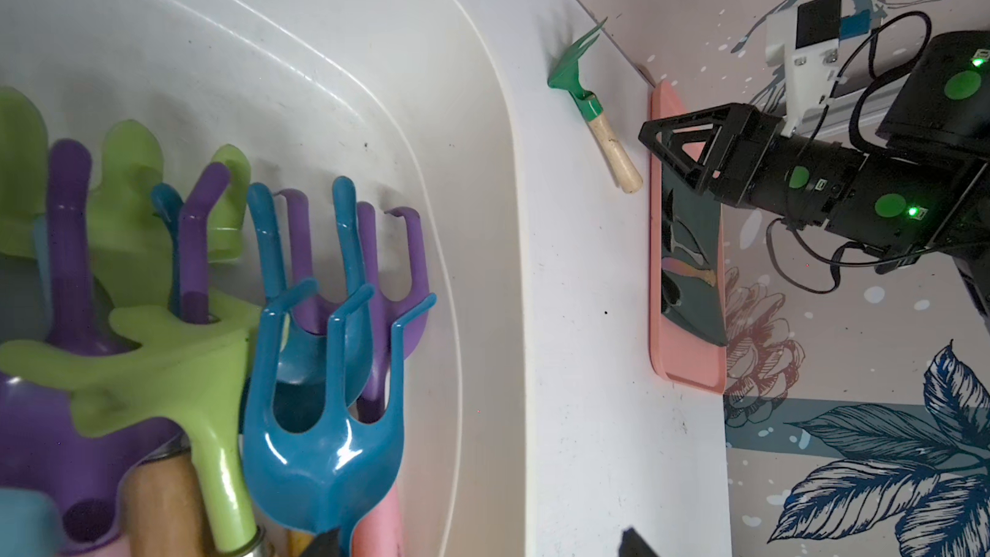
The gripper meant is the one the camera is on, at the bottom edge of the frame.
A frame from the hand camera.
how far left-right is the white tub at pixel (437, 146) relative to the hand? Left 2.2 centimetres.
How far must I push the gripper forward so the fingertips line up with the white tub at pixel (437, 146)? 17.3 centimetres.
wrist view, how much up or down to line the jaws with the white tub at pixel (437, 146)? Up 6.3 centimetres.
